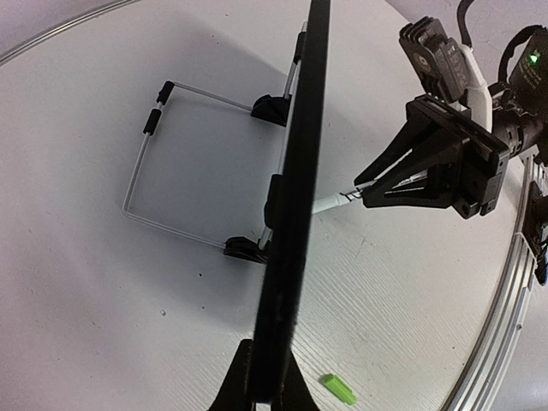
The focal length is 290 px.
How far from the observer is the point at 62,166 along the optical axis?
234 millimetres

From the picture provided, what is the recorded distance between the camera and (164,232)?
24.7cm

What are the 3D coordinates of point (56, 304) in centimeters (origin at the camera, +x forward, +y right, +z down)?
(19.4, -18.0, 8.9)

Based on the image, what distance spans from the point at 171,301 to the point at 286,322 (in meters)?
0.20

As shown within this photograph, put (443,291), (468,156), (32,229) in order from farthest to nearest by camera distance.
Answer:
(443,291)
(32,229)
(468,156)

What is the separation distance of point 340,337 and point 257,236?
0.13 metres

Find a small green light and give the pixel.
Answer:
(533, 58)

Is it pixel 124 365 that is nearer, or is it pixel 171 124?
pixel 124 365

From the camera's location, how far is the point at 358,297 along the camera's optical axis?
0.920 ft

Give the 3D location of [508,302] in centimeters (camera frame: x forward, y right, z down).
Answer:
(34.3, 39.5, 16.8)

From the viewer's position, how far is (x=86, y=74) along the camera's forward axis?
0.27 meters

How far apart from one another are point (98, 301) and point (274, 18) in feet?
1.47

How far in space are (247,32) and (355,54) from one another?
184 mm

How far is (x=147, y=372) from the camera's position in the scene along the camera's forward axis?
7.90 inches

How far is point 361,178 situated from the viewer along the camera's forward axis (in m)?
0.21

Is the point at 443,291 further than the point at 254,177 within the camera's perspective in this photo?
Yes

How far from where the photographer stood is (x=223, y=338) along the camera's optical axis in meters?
0.23

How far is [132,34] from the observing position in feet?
1.02
